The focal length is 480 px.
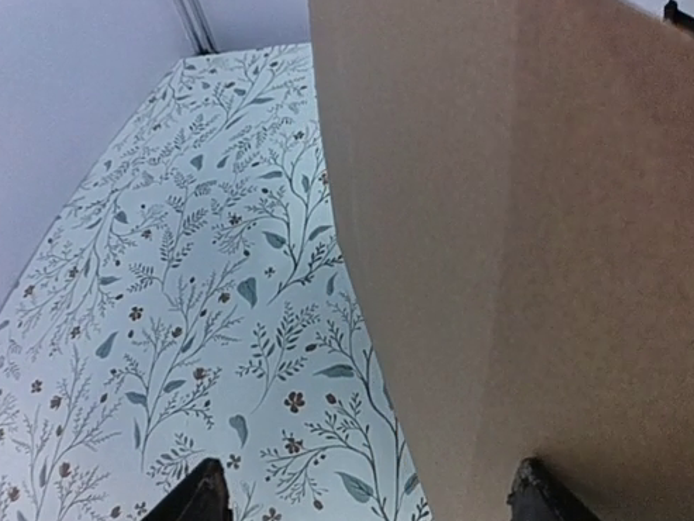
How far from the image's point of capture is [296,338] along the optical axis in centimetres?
39.9

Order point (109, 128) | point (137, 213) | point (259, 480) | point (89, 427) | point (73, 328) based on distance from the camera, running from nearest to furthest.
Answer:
point (259, 480)
point (89, 427)
point (73, 328)
point (137, 213)
point (109, 128)

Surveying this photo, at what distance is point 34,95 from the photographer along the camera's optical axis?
1.696 ft

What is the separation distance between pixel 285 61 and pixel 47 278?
0.459 m

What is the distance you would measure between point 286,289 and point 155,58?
545 mm

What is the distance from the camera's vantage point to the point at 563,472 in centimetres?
8.7

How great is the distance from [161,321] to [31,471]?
205mm

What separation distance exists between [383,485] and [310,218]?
265 mm

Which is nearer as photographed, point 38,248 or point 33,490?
point 33,490

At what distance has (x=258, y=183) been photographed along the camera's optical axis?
1.726 feet

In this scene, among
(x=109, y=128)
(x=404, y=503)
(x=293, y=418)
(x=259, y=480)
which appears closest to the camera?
(x=404, y=503)

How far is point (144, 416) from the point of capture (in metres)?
0.382

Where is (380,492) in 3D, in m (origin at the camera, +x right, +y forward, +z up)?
(0.022, 0.310, -0.162)

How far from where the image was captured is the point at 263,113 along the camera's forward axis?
1.997ft

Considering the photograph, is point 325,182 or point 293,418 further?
point 325,182

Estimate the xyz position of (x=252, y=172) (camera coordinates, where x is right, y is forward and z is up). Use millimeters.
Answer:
(-109, 538, 100)

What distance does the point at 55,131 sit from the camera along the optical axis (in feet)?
1.841

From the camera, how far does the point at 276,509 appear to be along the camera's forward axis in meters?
0.316

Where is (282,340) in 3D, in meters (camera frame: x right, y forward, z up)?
(-0.055, 0.400, -0.067)

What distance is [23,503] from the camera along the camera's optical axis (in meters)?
0.346

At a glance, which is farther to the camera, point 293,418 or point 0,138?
point 0,138

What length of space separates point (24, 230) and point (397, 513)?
0.556m

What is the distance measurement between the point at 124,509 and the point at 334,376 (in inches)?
8.35
